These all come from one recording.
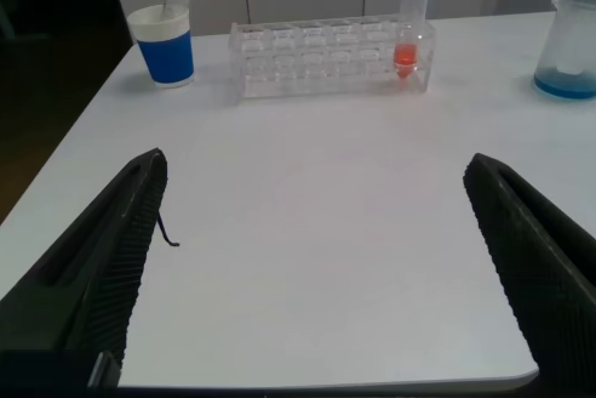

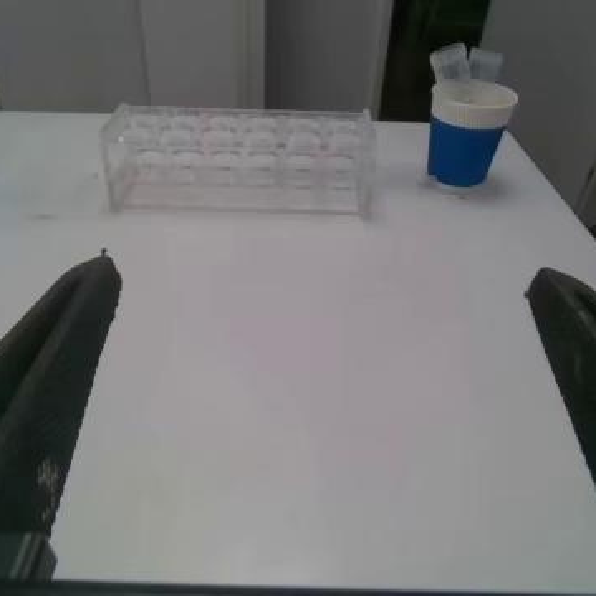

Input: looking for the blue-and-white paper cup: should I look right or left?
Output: right
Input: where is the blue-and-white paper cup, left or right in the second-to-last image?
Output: left
